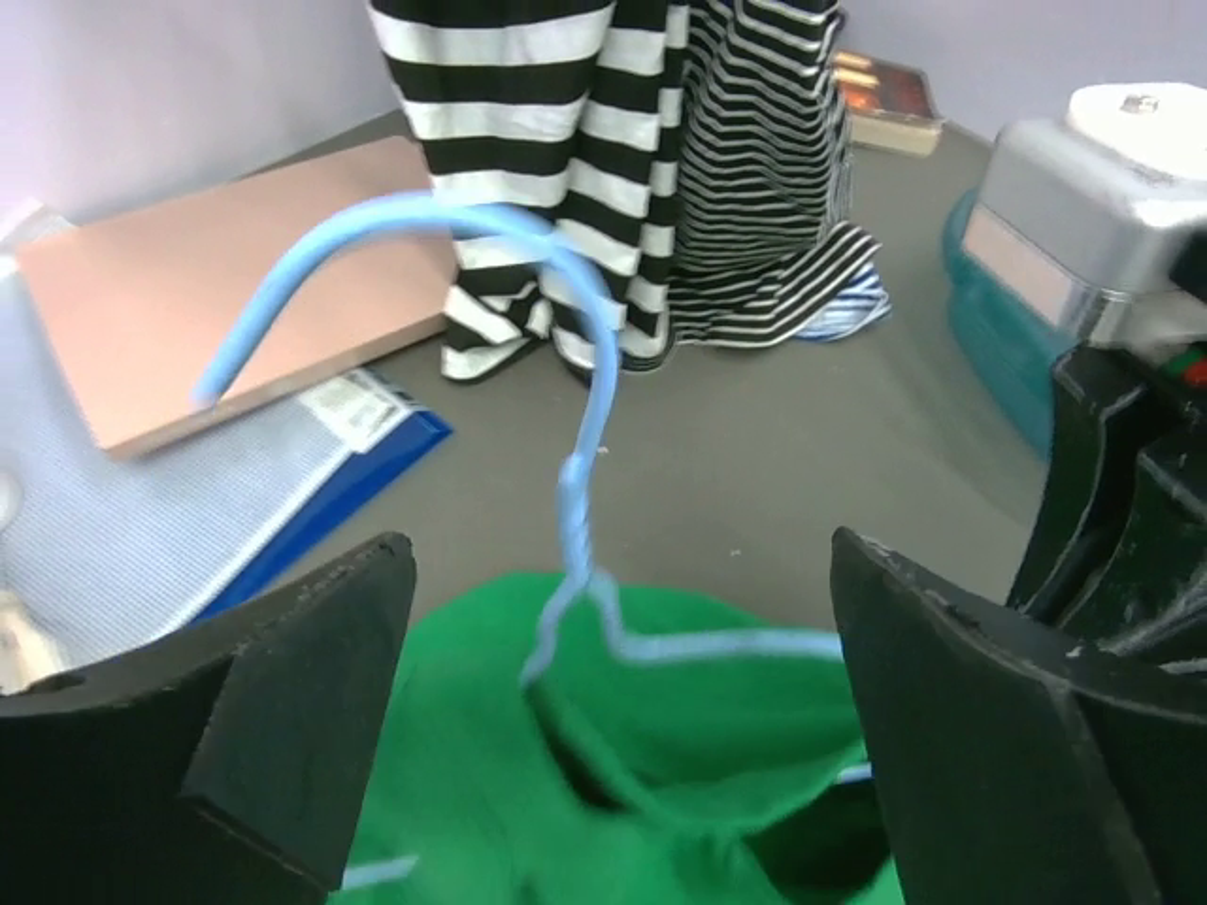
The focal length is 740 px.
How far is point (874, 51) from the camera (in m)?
0.771
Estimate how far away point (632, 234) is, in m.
0.420
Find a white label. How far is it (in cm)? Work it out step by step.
Position in the image: (353, 406)
Edge pixels: (330, 429), (376, 383)
Apparent size = sqrt((376 - 330)**2 + (429 - 383)**2) = 65 px
Real size ~ 4.2 cm
Distance from the camera = focal length * real size / apparent size = 740 * 4.2 / 65 = 47.8 cm
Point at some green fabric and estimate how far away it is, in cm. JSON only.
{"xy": [617, 783], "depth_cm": 34.3}
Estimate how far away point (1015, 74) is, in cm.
68.3
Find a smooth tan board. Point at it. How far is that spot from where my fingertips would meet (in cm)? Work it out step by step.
Where the fingertips would meet: at (617, 548), depth ~ 14.9 cm
Smooth tan board: at (140, 291), depth ~ 48.7 cm
Ahead = object depth - fingertip depth = 48.7 - 14.9 = 33.8 cm
Right of the fingertips ~ -31.7 cm
Down from the fingertips ~ -12.8 cm
Distance = sqrt(ahead**2 + right**2 + down**2) = sqrt(33.8**2 + (-31.7)**2 + (-12.8)**2) = 48.1 cm
